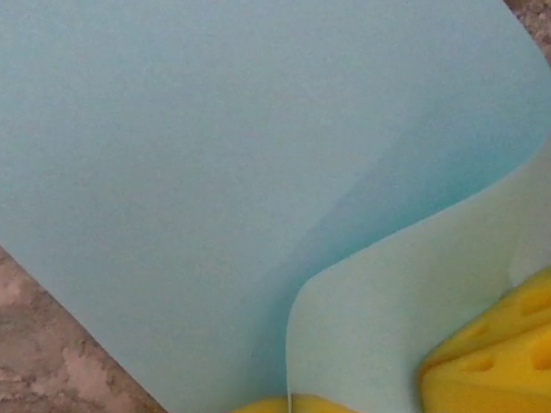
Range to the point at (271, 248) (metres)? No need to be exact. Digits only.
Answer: 0.09
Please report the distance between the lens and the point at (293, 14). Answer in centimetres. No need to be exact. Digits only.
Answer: 9
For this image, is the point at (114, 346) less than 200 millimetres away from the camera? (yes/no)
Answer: yes
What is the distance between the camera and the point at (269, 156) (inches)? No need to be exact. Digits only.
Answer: 4
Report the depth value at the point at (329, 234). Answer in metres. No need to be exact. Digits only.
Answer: 0.09
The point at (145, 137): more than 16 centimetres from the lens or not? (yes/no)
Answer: no
